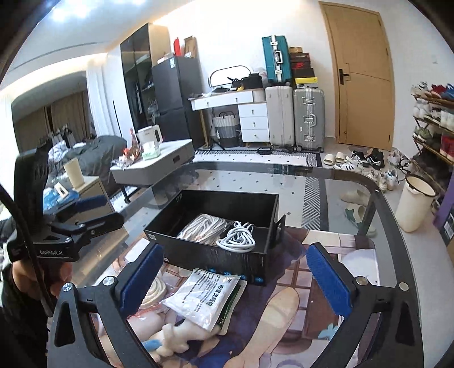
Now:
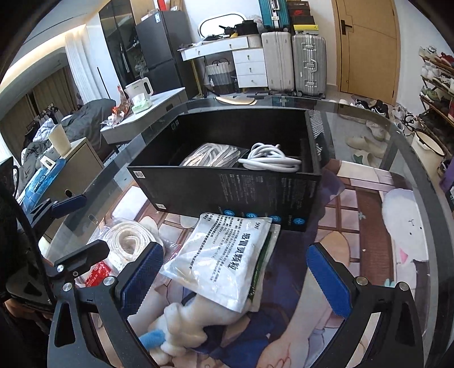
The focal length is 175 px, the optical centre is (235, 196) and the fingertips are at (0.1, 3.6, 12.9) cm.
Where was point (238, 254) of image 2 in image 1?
[214, 297]
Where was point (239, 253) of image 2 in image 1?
[215, 297]
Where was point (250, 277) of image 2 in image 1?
[219, 312]
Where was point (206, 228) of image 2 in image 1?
[195, 279]
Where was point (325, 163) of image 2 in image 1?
[281, 240]
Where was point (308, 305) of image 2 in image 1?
[261, 336]
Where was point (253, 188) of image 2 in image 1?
[225, 257]
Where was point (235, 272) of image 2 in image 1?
[210, 307]
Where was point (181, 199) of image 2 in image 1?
[180, 258]
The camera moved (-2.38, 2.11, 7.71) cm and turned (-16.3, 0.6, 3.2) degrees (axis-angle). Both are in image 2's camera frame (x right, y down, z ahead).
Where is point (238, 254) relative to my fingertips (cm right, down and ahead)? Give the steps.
Match in image 1: (214, 297)
Lens distortion: too large to triangulate
Depth by eye ~ 12.2 cm
Right of the camera ~ 0.2 cm
Down from the camera ~ 4.3 cm
From the fingertips = (right, down, depth) - fingertips = (0.2, 4.3, 12.2) - (0.1, 3.6, 12.9) = (0.1, 0.7, -0.7) cm
Between the fingers? yes
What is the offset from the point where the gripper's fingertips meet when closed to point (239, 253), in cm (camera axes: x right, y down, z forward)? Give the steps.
Match in image 1: (215, 297)
Lens distortion: too large to triangulate
Depth by eye ~ 12.3 cm
Right of the camera ~ 0.3 cm
Down from the camera ~ 4.2 cm
From the fingertips = (right, down, depth) - fingertips = (0.3, 4.2, 12.3) - (0.1, 3.6, 12.9) = (0.2, 0.6, -0.6) cm
Between the fingers? yes
